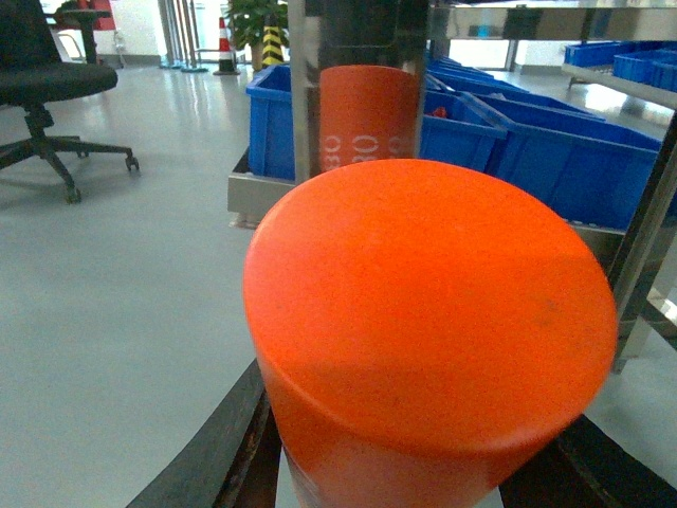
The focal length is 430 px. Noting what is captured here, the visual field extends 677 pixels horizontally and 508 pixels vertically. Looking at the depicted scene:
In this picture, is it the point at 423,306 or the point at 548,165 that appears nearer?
the point at 423,306

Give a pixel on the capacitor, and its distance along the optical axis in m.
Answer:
[434, 307], 0.063 m

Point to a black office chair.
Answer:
(53, 86)

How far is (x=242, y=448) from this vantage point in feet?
0.22

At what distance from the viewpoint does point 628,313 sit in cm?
82.8

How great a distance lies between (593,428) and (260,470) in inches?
2.34

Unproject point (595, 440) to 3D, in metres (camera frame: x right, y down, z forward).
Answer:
(0.042, 0.030, 0.071)

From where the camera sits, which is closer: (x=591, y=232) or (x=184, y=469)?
(x=184, y=469)

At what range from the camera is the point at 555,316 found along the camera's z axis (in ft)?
0.20

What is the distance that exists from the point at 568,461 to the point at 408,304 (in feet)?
0.12

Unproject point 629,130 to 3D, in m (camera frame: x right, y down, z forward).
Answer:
(0.730, -0.345, 1.094)

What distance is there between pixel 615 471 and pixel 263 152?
0.80 meters

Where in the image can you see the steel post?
(360, 59)

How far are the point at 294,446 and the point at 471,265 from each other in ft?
0.13

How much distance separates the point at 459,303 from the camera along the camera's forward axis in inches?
2.48

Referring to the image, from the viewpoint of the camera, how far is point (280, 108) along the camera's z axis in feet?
2.46

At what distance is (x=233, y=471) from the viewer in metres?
0.06

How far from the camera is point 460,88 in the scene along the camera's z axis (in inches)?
55.84

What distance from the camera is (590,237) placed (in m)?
0.86
